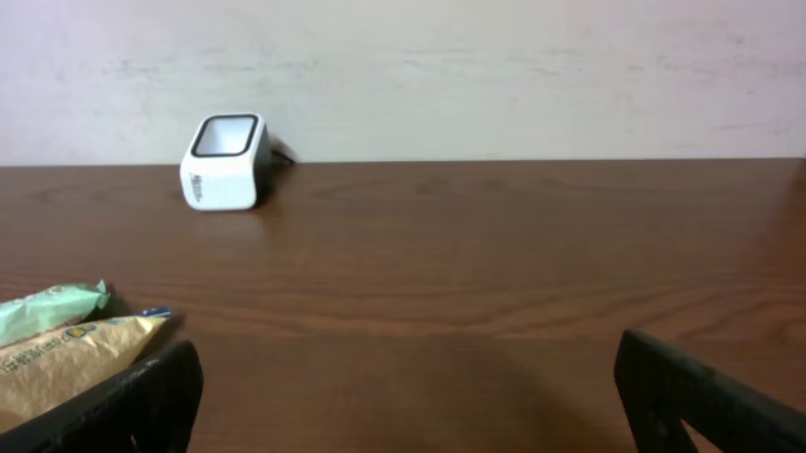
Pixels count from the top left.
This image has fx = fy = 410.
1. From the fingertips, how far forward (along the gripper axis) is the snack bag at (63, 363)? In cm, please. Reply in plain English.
The along-axis distance from the fingertips to the snack bag at (63, 363) works out to 12.1 centimeters.
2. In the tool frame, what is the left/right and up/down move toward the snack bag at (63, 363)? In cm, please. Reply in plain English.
To line the gripper up with the snack bag at (63, 363) in its own frame, it should move 21.1 centimeters to the left and 11.3 centimeters down.
